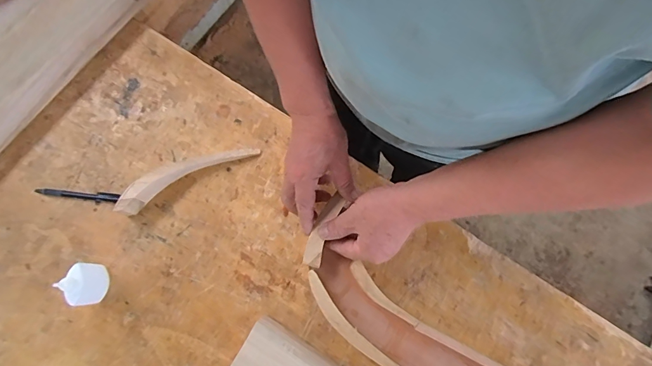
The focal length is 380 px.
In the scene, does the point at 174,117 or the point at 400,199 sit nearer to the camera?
the point at 400,199

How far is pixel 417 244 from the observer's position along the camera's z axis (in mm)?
545

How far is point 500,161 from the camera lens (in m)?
0.348

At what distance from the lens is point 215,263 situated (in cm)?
52.8

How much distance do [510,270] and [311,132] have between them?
34.6 centimetres

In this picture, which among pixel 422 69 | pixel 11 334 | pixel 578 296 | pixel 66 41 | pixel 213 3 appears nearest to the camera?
pixel 422 69

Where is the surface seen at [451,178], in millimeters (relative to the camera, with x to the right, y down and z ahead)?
(125, -4, 377)

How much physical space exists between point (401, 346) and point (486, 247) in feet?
0.613

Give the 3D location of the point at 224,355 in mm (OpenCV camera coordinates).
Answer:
(-134, 227, 500)

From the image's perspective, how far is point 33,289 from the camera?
0.514 meters

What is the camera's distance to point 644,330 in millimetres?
1207

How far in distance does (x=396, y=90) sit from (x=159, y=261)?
1.344ft

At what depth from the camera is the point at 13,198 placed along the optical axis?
0.548 metres

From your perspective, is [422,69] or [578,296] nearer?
[422,69]

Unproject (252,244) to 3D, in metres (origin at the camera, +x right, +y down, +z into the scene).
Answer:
(-0.104, 0.086, 0.537)

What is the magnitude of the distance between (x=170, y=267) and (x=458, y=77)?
447 mm

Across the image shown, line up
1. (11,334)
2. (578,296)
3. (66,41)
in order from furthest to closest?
(578,296), (66,41), (11,334)

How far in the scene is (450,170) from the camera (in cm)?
38.6

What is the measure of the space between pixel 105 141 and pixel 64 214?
119 millimetres

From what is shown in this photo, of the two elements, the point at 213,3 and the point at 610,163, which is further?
the point at 213,3

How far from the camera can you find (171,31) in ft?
4.854

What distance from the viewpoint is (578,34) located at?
18.8 centimetres

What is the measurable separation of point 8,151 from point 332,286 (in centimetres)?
52.2
